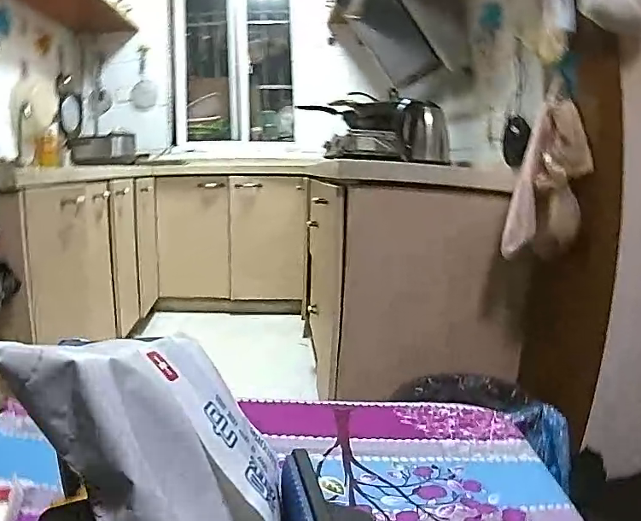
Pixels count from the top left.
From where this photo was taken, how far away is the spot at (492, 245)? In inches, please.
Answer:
50.5 inches.
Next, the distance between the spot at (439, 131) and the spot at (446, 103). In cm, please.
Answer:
58.4 centimetres.
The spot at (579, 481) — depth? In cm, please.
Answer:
100.3 centimetres.
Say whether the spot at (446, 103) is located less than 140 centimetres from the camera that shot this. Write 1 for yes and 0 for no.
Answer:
0
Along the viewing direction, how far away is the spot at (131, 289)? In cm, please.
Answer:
223.6 centimetres.
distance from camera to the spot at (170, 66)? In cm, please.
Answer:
301.7 centimetres.
